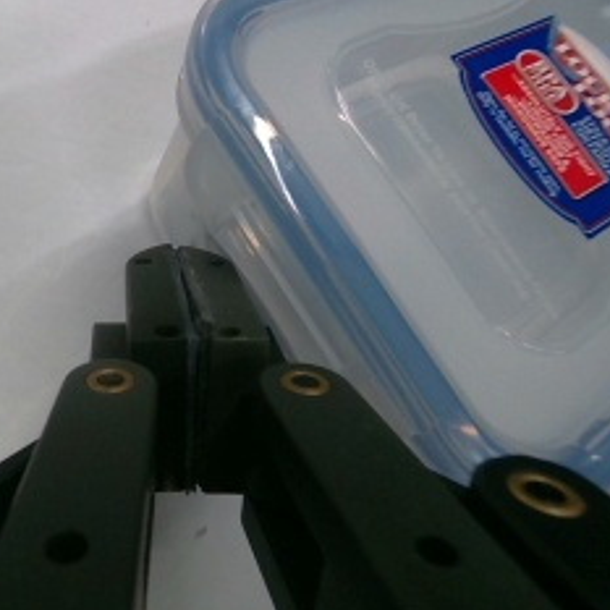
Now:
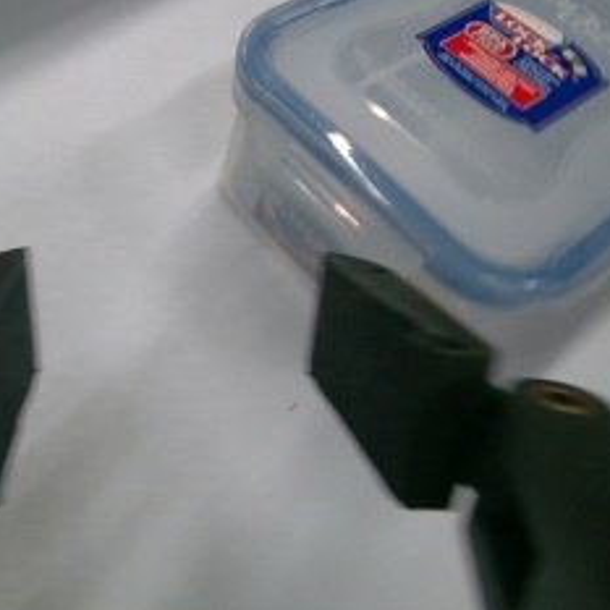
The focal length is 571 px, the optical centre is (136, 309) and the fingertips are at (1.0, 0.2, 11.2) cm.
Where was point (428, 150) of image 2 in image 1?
[443, 247]
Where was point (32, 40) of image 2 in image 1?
out of view
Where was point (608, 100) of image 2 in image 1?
out of view
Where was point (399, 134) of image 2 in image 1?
[407, 214]
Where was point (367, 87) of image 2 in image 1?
[372, 127]
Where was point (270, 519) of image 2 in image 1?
out of view
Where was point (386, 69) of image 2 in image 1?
[402, 102]
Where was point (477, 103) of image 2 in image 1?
[519, 179]
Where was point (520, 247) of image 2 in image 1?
[543, 417]
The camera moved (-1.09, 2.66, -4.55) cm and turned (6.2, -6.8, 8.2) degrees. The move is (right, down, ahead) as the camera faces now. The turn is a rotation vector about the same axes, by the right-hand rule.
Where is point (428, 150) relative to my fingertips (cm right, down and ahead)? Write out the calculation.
Same point in image 1: (443, 247)
Lens distortion: small
Without the rotation = (443, 247) rotated by (-6.2, 6.8, -8.2) degrees = (524, 256)
Disparity in y = 256 - 150 = 106 px
Pixels from centre = 256 - 309 = -53 px
Depth = (focal length * move down - pixels from centre * move ahead) / disparity = (571 * 2.66 - (-53) * (-4.55)) / 106 = (1518.86 - 241.15) / 106 = 1277.71 / 106 = 12.1 cm
Right of the camera = (x - centre x) * depth / focal length = (428 - 136) * 12.1 / 571 = 6.2 cm
Down from the camera = (y - centre y) * depth / focal length = (150 - 309) * 12.1 / 571 = -3.4 cm
From the fingertips = (right, down, depth) - fingertips = (6.2, -3.4, 12.1) - (1.0, 0.2, 11.2) = (5.2, -3.6, 0.9) cm
If I closed now, would that point be between the fingertips? no
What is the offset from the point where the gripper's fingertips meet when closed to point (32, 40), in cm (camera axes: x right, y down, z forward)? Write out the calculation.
Same point in image 1: out of view, so can't triangulate
Estimated depth: about 20.2 cm
Right of the camera = (x - centre x) * depth / focal length = (32 - 136) * 20.2 / 571 = -3.7 cm
Down from the camera = (y - centre y) * depth / focal length = (40 - 309) * 20.2 / 571 = -9.5 cm
From the fingertips = (right, down, depth) - fingertips = (-3.7, -9.5, 20.2) - (1.0, 0.2, 11.2) = (-4.7, -9.7, 9.0) cm
If I closed now, would that point be between the fingertips? no
